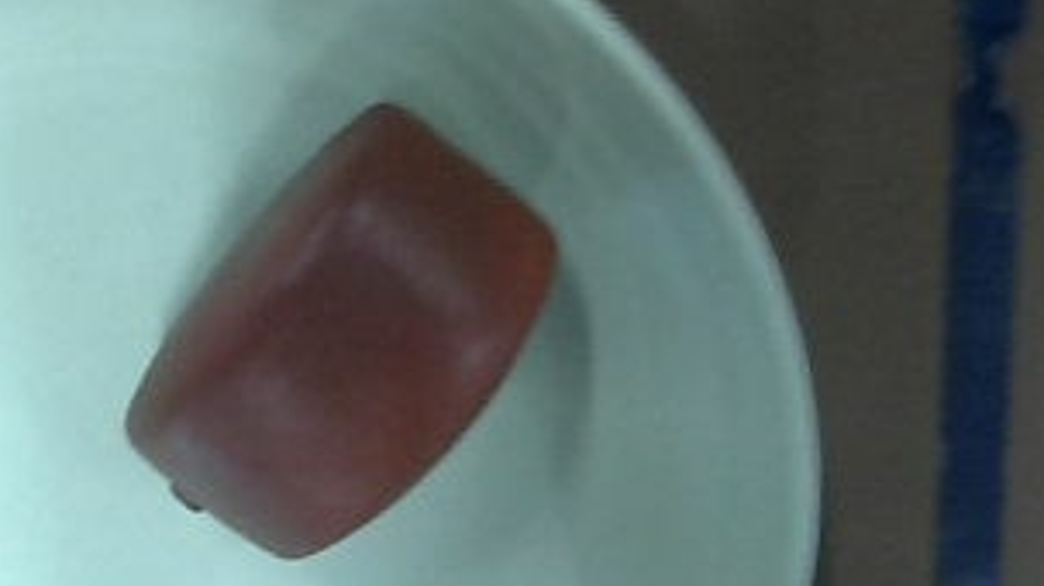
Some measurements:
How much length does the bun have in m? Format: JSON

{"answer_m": 0.057}

